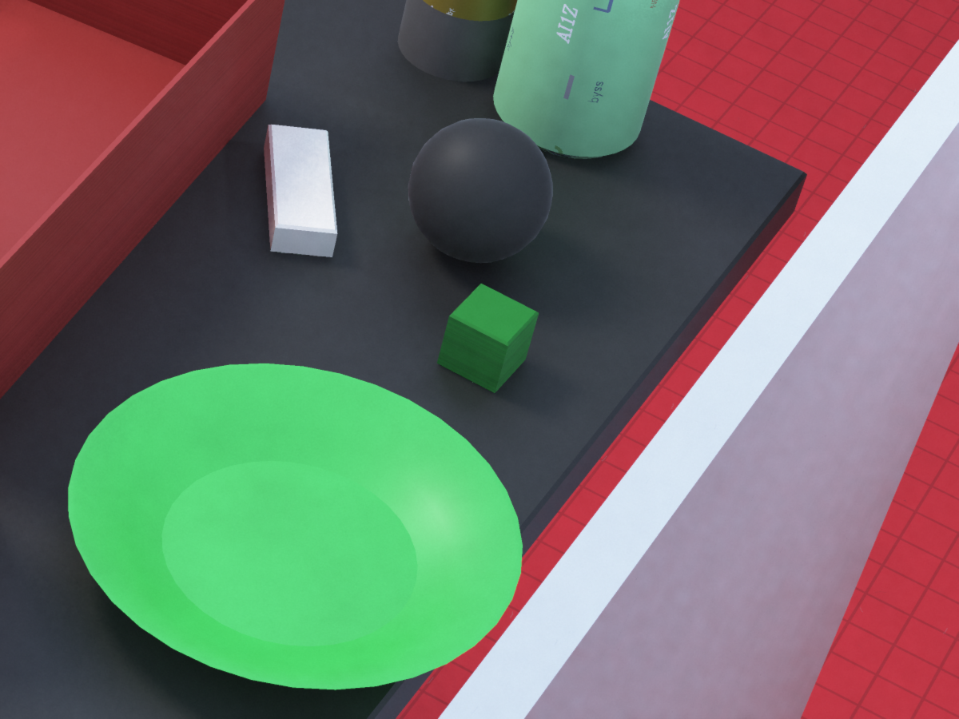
Along the camera's viewing axis, the block near 487,338 is 1.3 metres out.
The direct distance between the spot at 97,549 and the plate near 295,526 works out to 0.1 metres.
Out of the plate near 295,526 and the spot at 628,39, closest to the camera is the plate near 295,526.
Looking through the camera, the spot at 97,549 is about 1.1 metres away.
Going straight from the spot at 877,76 to the ball near 480,190 covers 1.8 metres.
Judging by eye, the spot at 888,368 is 1.2 metres from the camera.
Between the spot at 537,549 and the ball near 480,190, the more distant from the lens is the spot at 537,549.
